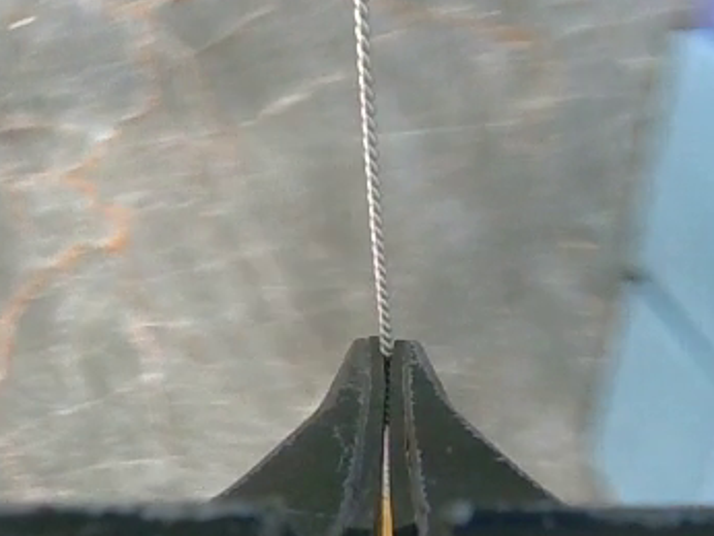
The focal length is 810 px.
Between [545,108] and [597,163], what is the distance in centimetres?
2.4

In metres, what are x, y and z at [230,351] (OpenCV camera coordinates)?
(-0.038, 0.025, 0.247)

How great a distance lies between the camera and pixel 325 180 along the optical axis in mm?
224

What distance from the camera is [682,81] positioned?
214 mm

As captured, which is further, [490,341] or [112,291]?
[490,341]

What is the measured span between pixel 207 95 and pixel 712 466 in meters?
0.16

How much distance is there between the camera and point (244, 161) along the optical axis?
0.22m

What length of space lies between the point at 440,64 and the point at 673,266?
86 millimetres

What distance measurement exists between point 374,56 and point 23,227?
0.344 feet

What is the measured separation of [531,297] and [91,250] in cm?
13.1

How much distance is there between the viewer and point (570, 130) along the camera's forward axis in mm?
226

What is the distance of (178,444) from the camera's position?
0.26 meters

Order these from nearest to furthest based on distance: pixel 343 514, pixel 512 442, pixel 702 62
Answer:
pixel 343 514 → pixel 702 62 → pixel 512 442

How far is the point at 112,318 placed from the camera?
237 mm

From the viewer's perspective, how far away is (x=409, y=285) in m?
0.24

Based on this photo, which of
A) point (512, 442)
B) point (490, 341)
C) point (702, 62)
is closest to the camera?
point (702, 62)

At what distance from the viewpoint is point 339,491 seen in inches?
3.29

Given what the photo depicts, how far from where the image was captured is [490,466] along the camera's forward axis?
90 millimetres

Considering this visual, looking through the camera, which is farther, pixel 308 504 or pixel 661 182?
pixel 661 182

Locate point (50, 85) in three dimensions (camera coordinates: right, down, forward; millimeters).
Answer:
(-76, -46, 205)

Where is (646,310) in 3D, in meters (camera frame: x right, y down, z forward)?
(0.087, 0.013, 0.239)

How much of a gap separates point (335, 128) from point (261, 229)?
36 mm
